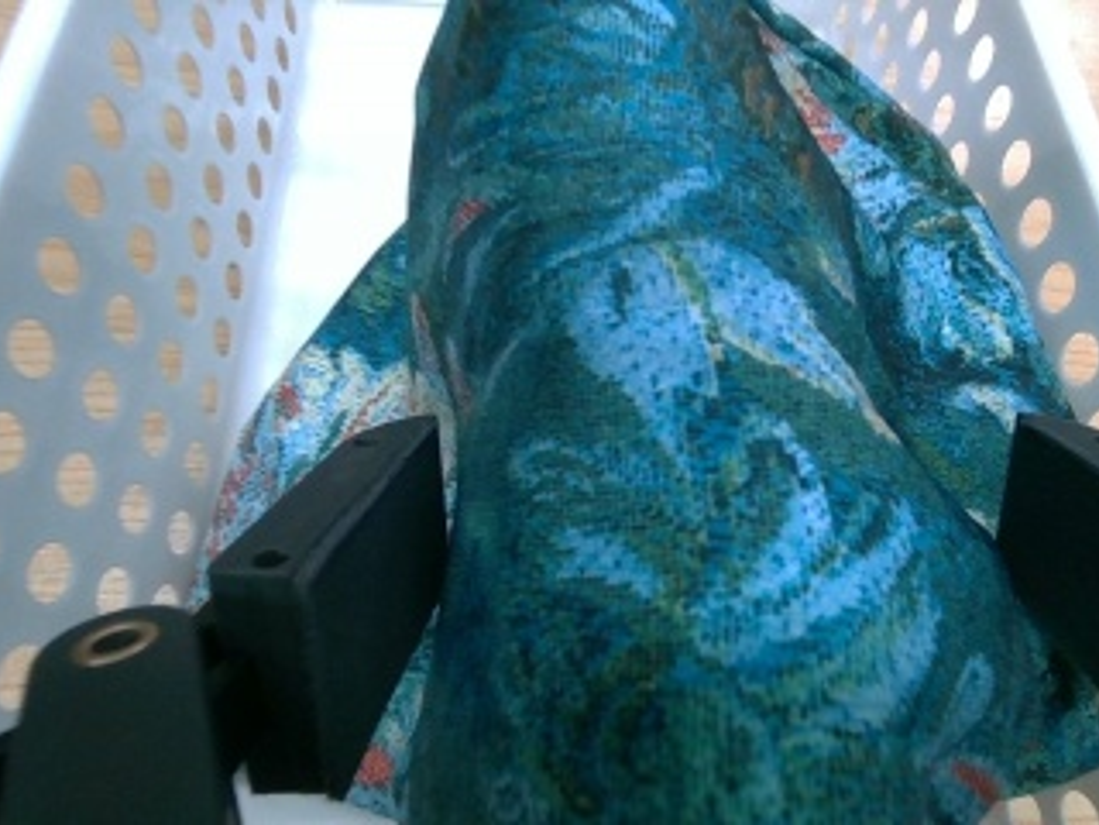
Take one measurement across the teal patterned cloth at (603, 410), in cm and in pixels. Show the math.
Physical size ≈ 13.9 cm
Endpoints: (259, 410), (1066, 410)
Apparent size = 1066 - 259 = 807 px
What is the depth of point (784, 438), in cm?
6.5
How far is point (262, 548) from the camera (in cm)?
6.4
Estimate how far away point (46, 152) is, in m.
0.106
